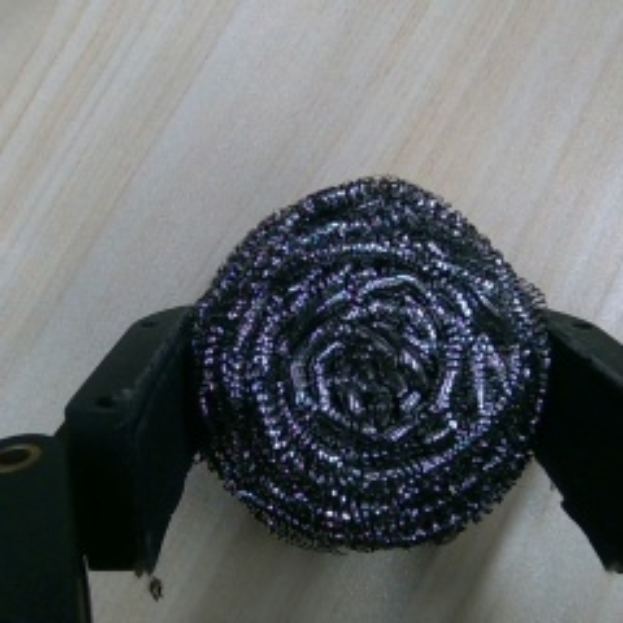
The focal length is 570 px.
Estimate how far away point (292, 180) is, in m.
0.13
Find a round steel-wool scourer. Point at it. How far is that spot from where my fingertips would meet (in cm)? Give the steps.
Where the fingertips would meet: pixel (357, 349), depth ~ 11.4 cm
Round steel-wool scourer: pixel (372, 349), depth ~ 7.1 cm
Ahead = object depth - fingertip depth = 7.1 - 11.4 = -4.3 cm
Right of the fingertips ~ -0.2 cm
Down from the fingertips ~ -0.3 cm
Straight-line distance = sqrt(ahead**2 + right**2 + down**2) = sqrt((-4.3)**2 + (-0.2)**2 + (-0.3)**2) = 4.3 cm
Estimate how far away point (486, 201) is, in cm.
12.4
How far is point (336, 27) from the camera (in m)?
0.13
